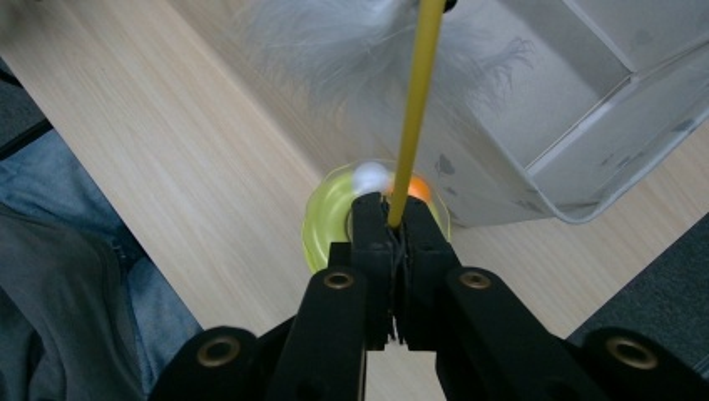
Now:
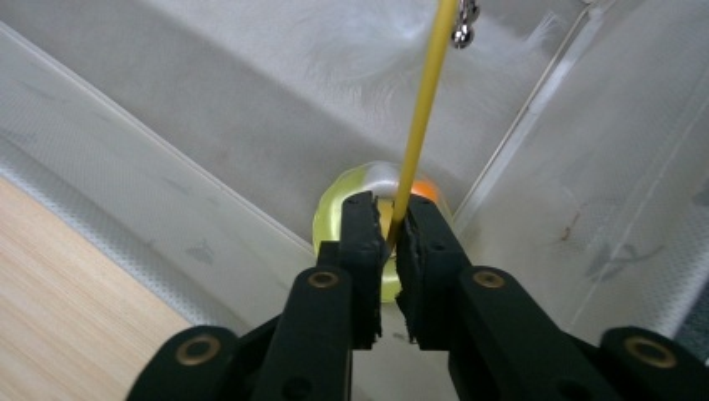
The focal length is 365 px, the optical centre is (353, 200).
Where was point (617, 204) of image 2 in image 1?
[636, 144]
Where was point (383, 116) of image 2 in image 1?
[483, 103]
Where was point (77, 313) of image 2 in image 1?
[234, 172]
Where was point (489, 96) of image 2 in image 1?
[554, 111]
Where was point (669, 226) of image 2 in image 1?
[659, 141]
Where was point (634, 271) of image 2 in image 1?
[641, 156]
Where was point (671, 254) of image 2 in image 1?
[658, 147]
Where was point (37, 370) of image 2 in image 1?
[195, 203]
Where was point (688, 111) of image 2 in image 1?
[677, 110]
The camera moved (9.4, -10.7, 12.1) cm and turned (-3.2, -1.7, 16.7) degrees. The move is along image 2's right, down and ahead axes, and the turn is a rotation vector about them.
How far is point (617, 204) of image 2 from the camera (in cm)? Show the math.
Match in image 1: (636, 144)
Lens distortion: small
Without the rotation = (636, 144) rotated by (3.2, 1.7, -16.7) degrees = (626, 37)
Shift in y = 37 - 204 = -167 px
Pixels from centre = 37 - 200 = -163 px
Depth = (focal length * move down - pixels from centre * move ahead) / shift = (365 * (-10.7) - (-163) * 12.1) / (-167) = (-3905.5 - (-1972.3)) / (-167) = -1933.2 / (-167) = 11.6 cm
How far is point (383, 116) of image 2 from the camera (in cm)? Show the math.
Match in image 1: (483, 103)
Lens distortion: small
Without the rotation = (483, 103) rotated by (3.2, 1.7, -16.7) degrees = (460, 44)
Shift in x = 460 - 383 = 77 px
Pixels from centre = 460 - 353 = 107 px
Depth = (focal length * move right - pixels from centre * move ahead) / shift = (365 * 9.4 - 107 * 12.1) / 77 = (3431 - 1294.7) / 77 = 2136.3 / 77 = 27.7 cm
